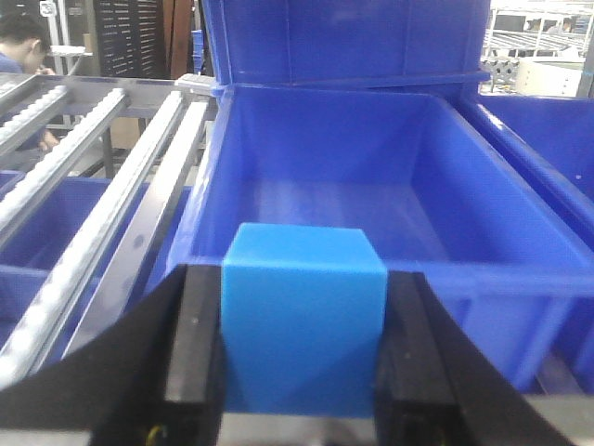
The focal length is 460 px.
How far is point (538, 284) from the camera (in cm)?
37.0
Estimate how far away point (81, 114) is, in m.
1.228
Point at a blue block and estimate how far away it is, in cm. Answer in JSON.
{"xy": [305, 321], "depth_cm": 9.7}
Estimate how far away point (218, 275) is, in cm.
10.4
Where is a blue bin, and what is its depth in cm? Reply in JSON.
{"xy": [372, 200], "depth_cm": 77.6}
